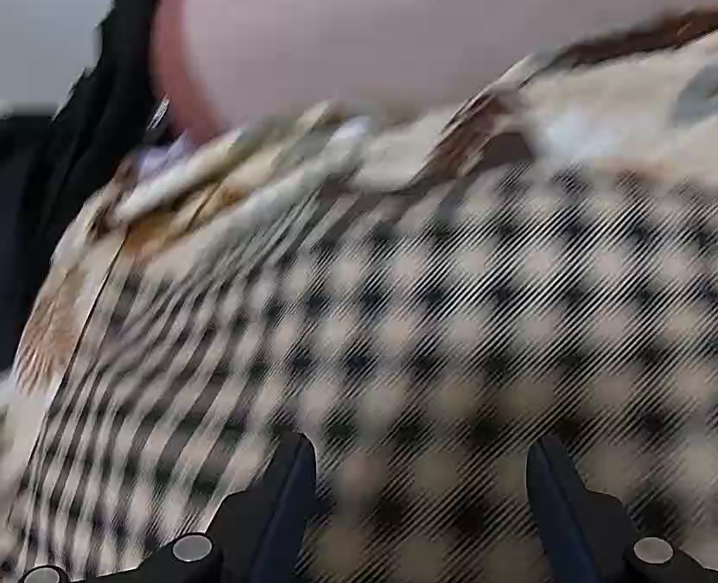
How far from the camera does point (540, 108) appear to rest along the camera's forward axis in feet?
1.026

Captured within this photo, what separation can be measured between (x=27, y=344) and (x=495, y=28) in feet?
1.691

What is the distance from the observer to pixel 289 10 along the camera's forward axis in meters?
0.378

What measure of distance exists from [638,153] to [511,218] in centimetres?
10.6

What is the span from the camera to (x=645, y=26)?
0.275 metres

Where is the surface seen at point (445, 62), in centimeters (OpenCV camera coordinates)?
(6.0, -16.8, 36.0)

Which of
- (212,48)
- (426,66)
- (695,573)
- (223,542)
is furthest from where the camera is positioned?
(212,48)

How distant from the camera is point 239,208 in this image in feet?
1.380

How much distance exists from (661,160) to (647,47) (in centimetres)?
9.8

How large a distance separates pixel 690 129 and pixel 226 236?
0.331 meters

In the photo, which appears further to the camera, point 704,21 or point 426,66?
point 426,66

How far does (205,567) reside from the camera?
2.81 inches

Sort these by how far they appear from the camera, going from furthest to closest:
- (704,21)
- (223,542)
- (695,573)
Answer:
(704,21), (223,542), (695,573)

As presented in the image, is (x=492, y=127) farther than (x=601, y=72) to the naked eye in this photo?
Yes

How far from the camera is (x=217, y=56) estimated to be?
0.428 m

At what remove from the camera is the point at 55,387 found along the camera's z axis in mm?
400

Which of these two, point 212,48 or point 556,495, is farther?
point 212,48

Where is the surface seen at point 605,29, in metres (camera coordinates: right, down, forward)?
(0.156, -0.175, 0.292)

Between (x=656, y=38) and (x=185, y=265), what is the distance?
0.381 meters

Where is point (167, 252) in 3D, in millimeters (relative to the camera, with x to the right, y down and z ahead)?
(-166, -34, 439)

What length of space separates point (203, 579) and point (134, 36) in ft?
1.850

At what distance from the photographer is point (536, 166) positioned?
226 millimetres

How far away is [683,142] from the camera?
23.7 cm
